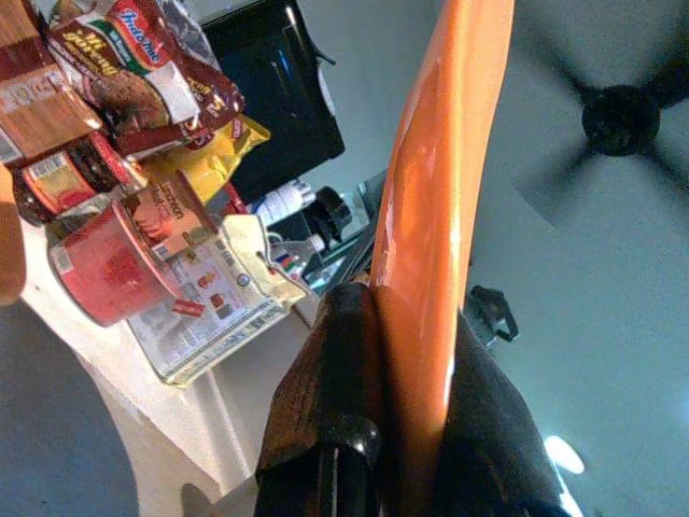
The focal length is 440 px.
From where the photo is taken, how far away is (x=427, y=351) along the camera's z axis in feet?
0.20

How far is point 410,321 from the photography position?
0.06 metres

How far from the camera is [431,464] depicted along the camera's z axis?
0.06 m

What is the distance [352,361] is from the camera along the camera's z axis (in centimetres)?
6.3

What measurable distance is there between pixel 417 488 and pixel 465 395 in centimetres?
1.3

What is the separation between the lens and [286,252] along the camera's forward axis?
664 millimetres

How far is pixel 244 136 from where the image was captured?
558mm

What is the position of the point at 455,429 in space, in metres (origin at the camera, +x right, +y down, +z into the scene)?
(0.014, 0.022, 0.055)

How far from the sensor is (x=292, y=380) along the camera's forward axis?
0.07 metres

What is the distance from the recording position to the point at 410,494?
57 mm

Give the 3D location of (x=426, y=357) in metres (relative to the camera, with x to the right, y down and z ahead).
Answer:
(0.011, 0.013, 0.060)

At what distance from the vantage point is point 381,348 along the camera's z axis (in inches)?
2.74

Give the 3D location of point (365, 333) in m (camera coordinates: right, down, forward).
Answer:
(0.003, 0.012, 0.070)
